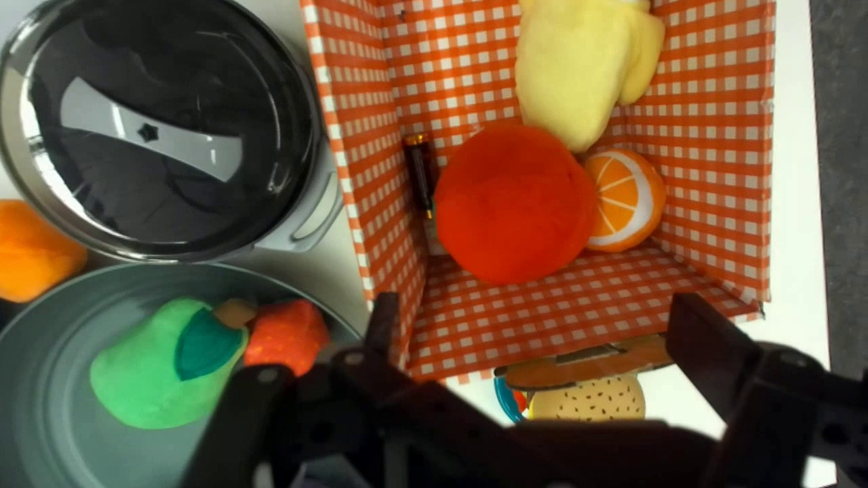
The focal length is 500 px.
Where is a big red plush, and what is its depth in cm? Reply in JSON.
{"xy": [512, 204], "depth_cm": 22.7}
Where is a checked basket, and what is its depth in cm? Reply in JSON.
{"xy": [468, 332], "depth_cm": 25.2}
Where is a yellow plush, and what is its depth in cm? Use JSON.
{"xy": [576, 68], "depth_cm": 23.6}
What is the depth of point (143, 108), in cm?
18.8
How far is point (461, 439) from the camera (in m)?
0.084
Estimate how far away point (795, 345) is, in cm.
36.3
